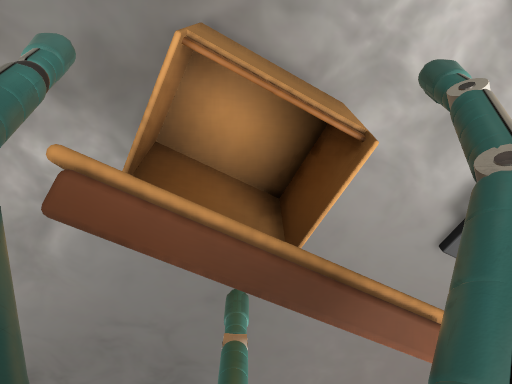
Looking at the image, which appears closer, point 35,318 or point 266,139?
point 266,139

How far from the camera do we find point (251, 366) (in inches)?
14.95

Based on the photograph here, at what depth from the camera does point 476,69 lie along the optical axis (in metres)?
0.229

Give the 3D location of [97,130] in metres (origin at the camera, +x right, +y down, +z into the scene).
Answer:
(-0.115, -0.045, 0.247)

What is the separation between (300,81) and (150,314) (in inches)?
10.39

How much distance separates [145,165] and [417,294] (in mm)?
278

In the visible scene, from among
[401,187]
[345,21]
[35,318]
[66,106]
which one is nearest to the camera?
[345,21]

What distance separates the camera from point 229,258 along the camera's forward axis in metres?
0.072

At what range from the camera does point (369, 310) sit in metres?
0.081

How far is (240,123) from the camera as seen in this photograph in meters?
0.243

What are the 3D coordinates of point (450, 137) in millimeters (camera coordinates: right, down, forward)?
(144, -40, 252)

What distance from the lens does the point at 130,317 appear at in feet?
1.117

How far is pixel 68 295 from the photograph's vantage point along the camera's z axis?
1.067 feet

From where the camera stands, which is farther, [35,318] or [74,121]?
[35,318]

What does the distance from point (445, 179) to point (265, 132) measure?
14.8 cm

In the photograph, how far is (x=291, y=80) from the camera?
0.198m

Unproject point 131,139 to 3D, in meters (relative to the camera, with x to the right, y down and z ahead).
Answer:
(-0.092, -0.039, 0.251)

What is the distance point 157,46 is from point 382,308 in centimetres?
20.7

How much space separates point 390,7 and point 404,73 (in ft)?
0.140

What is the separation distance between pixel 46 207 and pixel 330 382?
41.7cm

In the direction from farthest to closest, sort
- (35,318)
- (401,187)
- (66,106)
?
1. (35,318)
2. (401,187)
3. (66,106)

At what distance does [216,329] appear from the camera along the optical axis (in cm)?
35.0

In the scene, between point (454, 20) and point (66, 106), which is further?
point (66, 106)
